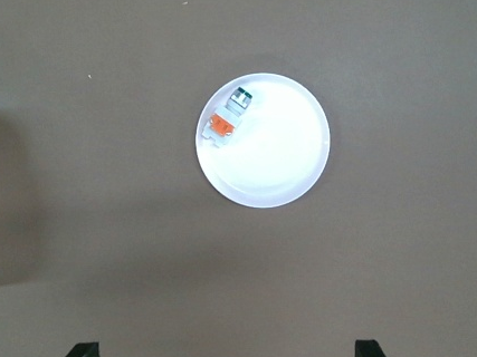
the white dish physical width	186 mm
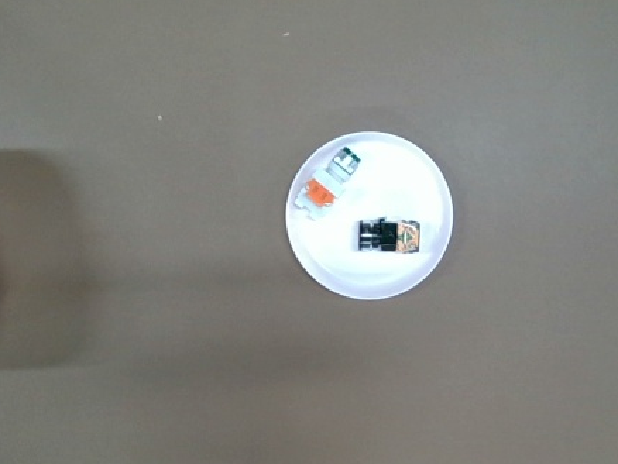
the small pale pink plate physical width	185 mm
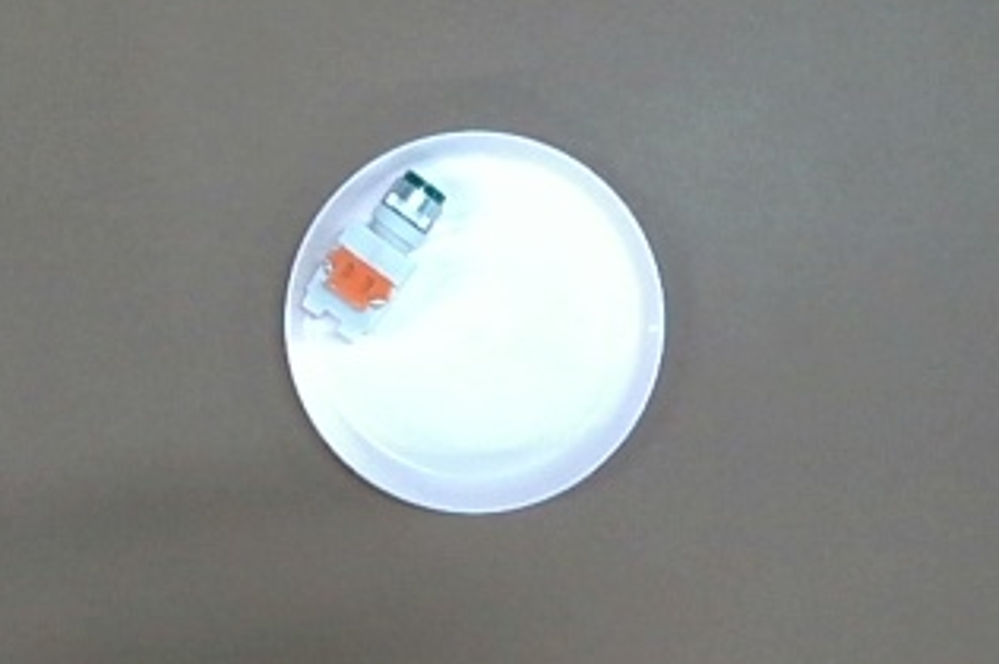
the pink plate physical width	185 mm
